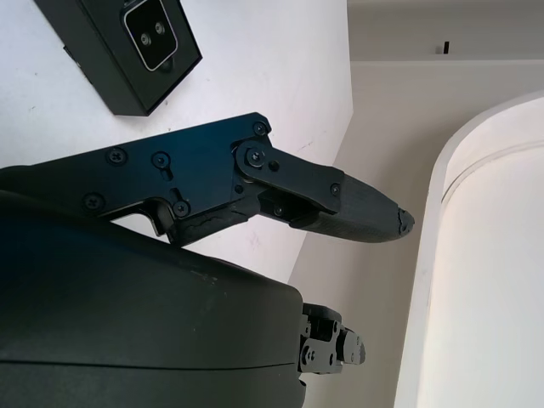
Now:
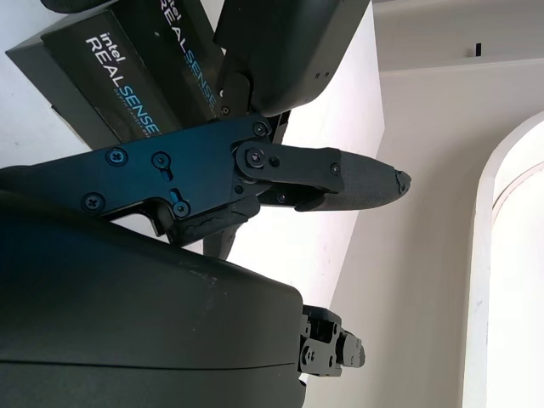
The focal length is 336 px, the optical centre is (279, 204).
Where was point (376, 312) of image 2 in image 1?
[336, 284]
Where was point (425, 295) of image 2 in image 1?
[381, 270]
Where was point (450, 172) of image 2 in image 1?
[411, 160]
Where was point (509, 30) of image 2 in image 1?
[474, 32]
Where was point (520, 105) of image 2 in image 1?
[478, 102]
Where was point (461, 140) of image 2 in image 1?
[424, 131]
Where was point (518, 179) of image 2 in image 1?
[471, 170]
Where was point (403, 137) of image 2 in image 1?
[371, 125]
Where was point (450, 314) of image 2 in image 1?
[402, 287]
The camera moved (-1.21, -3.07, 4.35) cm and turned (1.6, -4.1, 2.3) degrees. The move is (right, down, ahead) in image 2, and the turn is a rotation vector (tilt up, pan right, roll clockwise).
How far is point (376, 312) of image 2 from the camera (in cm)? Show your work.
Same point in image 1: (336, 284)
Lens distortion: small
Corrected for the turn = (336, 284) rotated by (-1.6, 4.1, -2.3) degrees = (365, 292)
Shift in y = 292 − 312 = -20 px
Pixels from centre = 292 − 204 = 88 px
Depth = (focal length × move down − pixels from centre × move ahead) ÷ shift = (336 × (-3.07) − 88 × 4.35) ÷ (-20) = (-1031.52 − 382.8) ÷ (-20) = -1414.32 ÷ (-20) = 70.7 cm
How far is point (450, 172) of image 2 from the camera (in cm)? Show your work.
Same point in image 1: (411, 160)
Lens distortion: small
Corrected for the turn = (411, 160) rotated by (-1.6, 4.1, -2.3) degrees = (437, 162)
Shift in x = 437 − 450 = -13 px
Pixels from centre = 437 − 279 = 158 px
Depth = (focal length × move right − pixels from centre × move ahead) ÷ shift = (336 × (-1.21) − 158 × 4.35) ÷ (-13) = (-406.56 − 687.3) ÷ (-13) = -1093.86 ÷ (-13) = 84.1 cm
